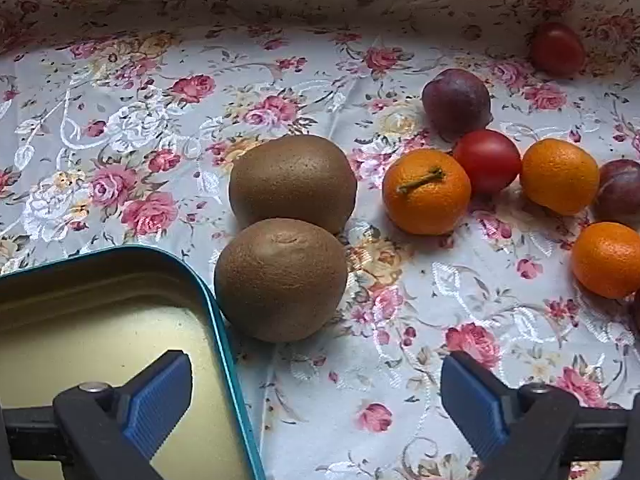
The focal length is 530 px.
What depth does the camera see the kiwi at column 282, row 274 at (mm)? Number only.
203
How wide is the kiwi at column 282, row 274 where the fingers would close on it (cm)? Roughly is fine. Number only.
5
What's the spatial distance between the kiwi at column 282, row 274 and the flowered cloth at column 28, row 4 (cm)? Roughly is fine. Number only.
30
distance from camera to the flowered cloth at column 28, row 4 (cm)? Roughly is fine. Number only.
33
